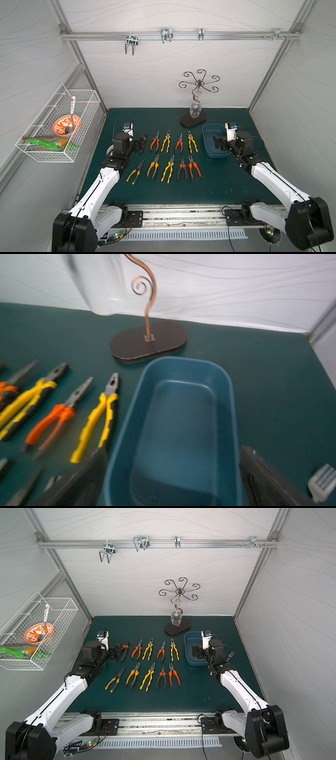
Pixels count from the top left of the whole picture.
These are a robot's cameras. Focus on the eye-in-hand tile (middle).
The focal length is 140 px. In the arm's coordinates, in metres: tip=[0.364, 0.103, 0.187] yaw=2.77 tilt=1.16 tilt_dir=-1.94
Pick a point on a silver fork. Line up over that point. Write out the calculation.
Silver fork: pixel (324, 481)
Spot straight below the gripper: (172, 485)
Offset right in the image ≈ 0.243 m
Offset up in the image ≈ 0.007 m
Image right, in the arm's axes = (cos(yaw), sin(yaw)) = (cos(2.77), sin(2.77)) = (-0.932, 0.363)
Image up, in the arm's axes = (-sin(yaw), cos(yaw)) = (-0.363, -0.932)
Move = offset right × image right + offset up × image up = 0.243 × (-0.932, 0.363) + 0.007 × (-0.363, -0.932) = (-0.229, 0.082) m
Target = tip + move = (0.364, 0.103) + (-0.229, 0.082) = (0.135, 0.185) m
Distance to move = √((-0.229)² + 0.082²) = 0.243 m
Already lined up (within 0.02 m)? 0.243 ≥ 0.02, so no
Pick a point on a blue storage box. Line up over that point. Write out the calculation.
Blue storage box: pixel (181, 359)
Spot straight below the gripper: (172, 485)
Offset right in the image ≈ 0.021 m
Offset up in the image ≈ 0.203 m
Image right, in the arm's axes = (cos(yaw), sin(yaw)) = (cos(2.77), sin(2.77)) = (-0.932, 0.363)
Image up, in the arm's axes = (-sin(yaw), cos(yaw)) = (-0.363, -0.932)
Move = offset right × image right + offset up × image up = 0.021 × (-0.932, 0.363) + 0.203 × (-0.363, -0.932) = (-0.093, -0.182) m
Target = tip + move = (0.364, 0.103) + (-0.093, -0.182) = (0.271, -0.079) m
Distance to move = √((-0.093)² + (-0.182)²) = 0.204 m
Already lined up (within 0.02 m)? 0.204 ≥ 0.02, so no
